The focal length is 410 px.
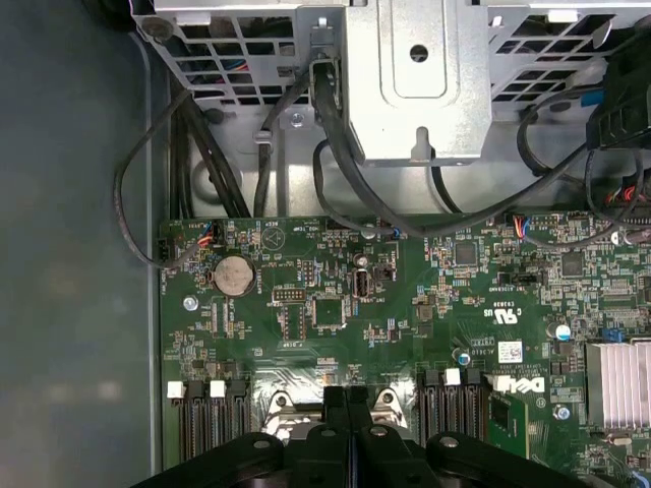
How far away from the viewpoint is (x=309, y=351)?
21.1 centimetres

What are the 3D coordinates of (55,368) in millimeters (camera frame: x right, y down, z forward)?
(-88, 39, 131)

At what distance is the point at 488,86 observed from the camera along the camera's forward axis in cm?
13.4

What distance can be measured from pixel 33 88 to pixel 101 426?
124 mm

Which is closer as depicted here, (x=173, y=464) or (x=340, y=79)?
(x=340, y=79)

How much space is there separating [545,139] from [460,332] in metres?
0.123

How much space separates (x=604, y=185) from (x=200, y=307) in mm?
230

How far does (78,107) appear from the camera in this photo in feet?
0.484

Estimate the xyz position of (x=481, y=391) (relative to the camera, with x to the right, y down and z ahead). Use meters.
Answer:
(0.081, 0.074, 0.206)

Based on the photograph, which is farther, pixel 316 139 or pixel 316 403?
pixel 316 139

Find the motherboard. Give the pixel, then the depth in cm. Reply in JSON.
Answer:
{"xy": [336, 305], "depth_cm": 21.2}

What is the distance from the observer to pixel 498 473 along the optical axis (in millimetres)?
94

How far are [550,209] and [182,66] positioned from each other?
0.204m

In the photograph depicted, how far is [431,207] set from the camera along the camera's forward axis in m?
0.227

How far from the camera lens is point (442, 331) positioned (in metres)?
0.213

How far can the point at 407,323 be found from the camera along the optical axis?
213 millimetres

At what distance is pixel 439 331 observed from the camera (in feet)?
0.698

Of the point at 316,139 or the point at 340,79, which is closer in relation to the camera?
the point at 340,79
